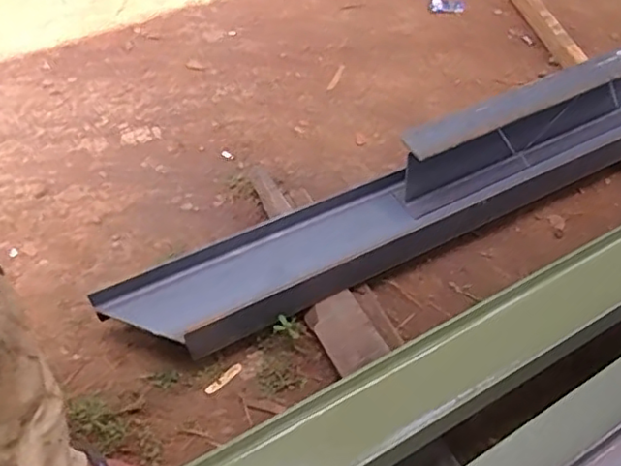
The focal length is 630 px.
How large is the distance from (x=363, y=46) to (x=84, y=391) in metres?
1.152

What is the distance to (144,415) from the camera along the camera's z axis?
3.321ft

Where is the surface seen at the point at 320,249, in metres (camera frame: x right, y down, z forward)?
(0.019, 0.028, 1.093)

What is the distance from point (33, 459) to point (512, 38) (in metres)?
1.563

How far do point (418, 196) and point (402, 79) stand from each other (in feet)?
1.823

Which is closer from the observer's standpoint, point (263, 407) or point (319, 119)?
point (263, 407)

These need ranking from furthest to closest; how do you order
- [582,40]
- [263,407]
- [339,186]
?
1. [582,40]
2. [339,186]
3. [263,407]

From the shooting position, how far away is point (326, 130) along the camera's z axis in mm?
1493

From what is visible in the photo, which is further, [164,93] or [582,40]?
[582,40]

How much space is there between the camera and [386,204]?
3.760ft

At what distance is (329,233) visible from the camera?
1.111 meters

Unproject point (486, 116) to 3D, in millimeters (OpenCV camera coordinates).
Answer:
(314, -208, 1087)

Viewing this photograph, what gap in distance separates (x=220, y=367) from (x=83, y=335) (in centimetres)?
24.6

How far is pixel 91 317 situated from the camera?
116.1cm

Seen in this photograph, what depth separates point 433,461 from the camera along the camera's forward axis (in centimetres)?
87.3

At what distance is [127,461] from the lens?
3.124 feet

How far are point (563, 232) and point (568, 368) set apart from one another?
0.370 meters

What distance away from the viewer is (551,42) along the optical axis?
64.96 inches

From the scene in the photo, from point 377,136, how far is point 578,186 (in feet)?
1.527

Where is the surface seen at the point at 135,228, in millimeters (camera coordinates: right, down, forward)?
(-334, -10, 1285)

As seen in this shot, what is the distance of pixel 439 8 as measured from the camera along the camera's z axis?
1.823m

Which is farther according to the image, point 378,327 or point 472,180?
point 472,180

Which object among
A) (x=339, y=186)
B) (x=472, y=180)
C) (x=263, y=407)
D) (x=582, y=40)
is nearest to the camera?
(x=263, y=407)
